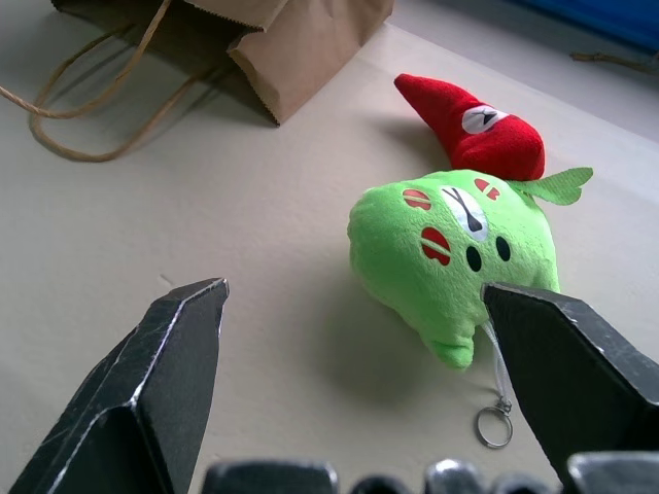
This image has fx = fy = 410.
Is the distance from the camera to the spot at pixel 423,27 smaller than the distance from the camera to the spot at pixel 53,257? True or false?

False.

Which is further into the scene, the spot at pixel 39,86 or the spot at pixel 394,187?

The spot at pixel 39,86.

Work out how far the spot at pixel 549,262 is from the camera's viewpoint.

About 7.3 inches.

